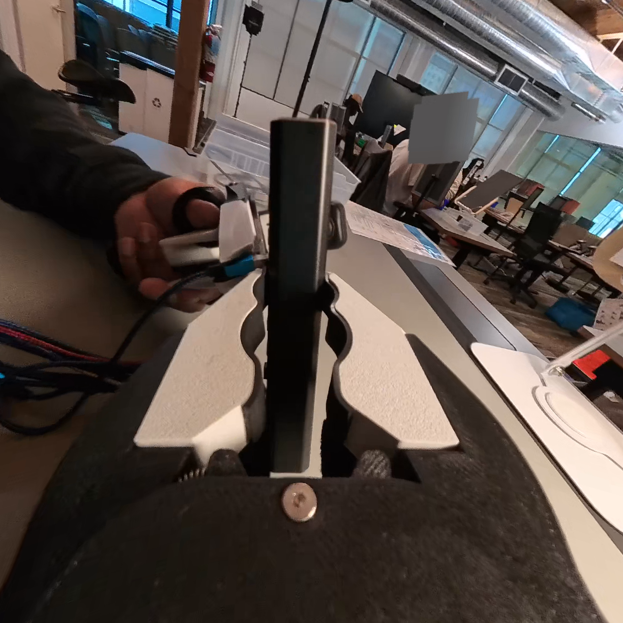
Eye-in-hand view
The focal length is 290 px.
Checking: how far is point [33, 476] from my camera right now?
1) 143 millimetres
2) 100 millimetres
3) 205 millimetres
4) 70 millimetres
1

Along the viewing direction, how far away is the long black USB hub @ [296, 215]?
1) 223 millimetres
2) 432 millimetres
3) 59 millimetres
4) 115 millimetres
4

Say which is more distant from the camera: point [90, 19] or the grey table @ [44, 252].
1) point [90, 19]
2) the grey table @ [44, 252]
1

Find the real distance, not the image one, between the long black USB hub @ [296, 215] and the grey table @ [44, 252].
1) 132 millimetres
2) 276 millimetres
2

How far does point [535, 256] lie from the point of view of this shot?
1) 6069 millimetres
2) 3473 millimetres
2

